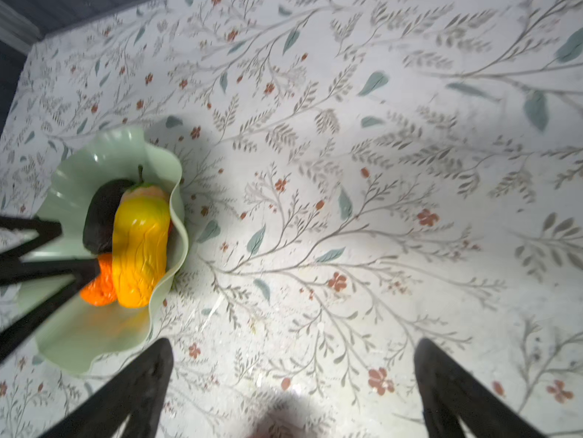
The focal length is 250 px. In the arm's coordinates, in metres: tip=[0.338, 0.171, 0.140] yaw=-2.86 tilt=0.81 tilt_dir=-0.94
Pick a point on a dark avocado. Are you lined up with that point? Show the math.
Dark avocado: at (106, 197)
Going straight down, the gripper lands at: (344, 316)
Offset right in the image ≈ -0.249 m
Offset up in the image ≈ 0.115 m
Image right, in the arm's axes = (cos(yaw), sin(yaw)) = (cos(-2.86), sin(-2.86)) = (-0.961, -0.278)
Image up, in the arm's axes = (-sin(yaw), cos(yaw)) = (0.278, -0.961)
Move = offset right · image right + offset up · image up = -0.249 · (-0.961, -0.278) + 0.115 · (0.278, -0.961) = (0.271, -0.041) m
Goal = tip + move = (0.338, 0.171) + (0.271, -0.041) = (0.609, 0.130) m
Distance to move = √(0.271² + (-0.041)²) = 0.274 m
Lined up (within 0.02 m)? 0.274 ≥ 0.02, so no
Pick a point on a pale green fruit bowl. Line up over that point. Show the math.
Pale green fruit bowl: at (87, 331)
Going straight down, the gripper lands at: (344, 316)
Offset right in the image ≈ -0.259 m
Offset up in the image ≈ -0.016 m
Image right, in the arm's axes = (cos(yaw), sin(yaw)) = (cos(-2.86), sin(-2.86)) = (-0.961, -0.278)
Image up, in the arm's axes = (-sin(yaw), cos(yaw)) = (0.278, -0.961)
Move = offset right · image right + offset up · image up = -0.259 · (-0.961, -0.278) + (-0.016) · (0.278, -0.961) = (0.244, 0.087) m
Goal = tip + move = (0.338, 0.171) + (0.244, 0.087) = (0.582, 0.258) m
Distance to move = √(0.244² + 0.087²) = 0.259 m
Lined up to begin with (within 0.02 m)? 0.259 ≥ 0.02, so no
